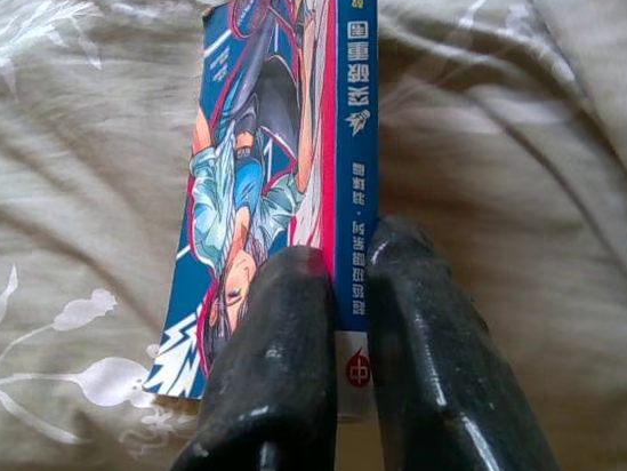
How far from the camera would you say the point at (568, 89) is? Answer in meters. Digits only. 0.167
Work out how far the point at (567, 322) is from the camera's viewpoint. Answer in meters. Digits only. 0.154
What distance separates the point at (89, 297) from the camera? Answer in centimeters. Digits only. 21.8
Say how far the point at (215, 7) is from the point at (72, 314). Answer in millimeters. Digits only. 177
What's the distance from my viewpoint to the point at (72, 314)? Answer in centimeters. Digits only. 21.7
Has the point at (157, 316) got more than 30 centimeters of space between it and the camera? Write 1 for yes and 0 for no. 0
